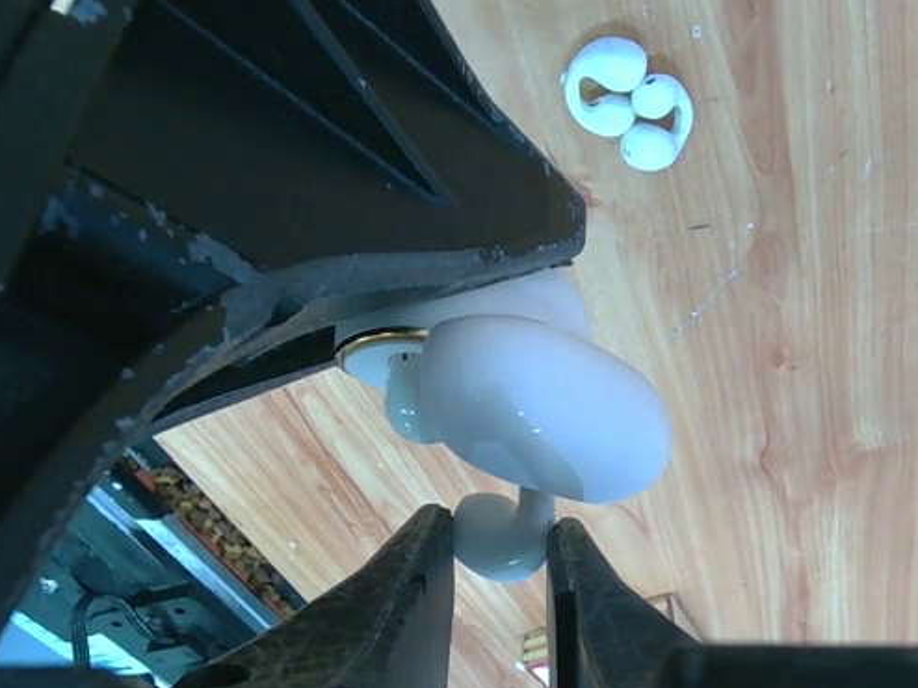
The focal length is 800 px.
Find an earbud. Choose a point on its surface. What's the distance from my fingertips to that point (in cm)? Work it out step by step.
Where the fingertips would meet: at (499, 524), depth ≈ 14.9 cm
Earbud: at (504, 532), depth ≈ 13.4 cm
Ahead = object depth − fingertip depth = 13.4 − 14.9 = -1.5 cm
Right of the fingertips ≈ 0.1 cm
Down from the fingertips ≈ 0.0 cm
Total distance = √(ahead² + right² + down²) = √((-1.5)² + 0.1² + 0.0²) = 1.5 cm
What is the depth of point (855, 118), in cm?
24.8
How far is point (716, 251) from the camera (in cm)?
28.1
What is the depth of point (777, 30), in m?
0.23
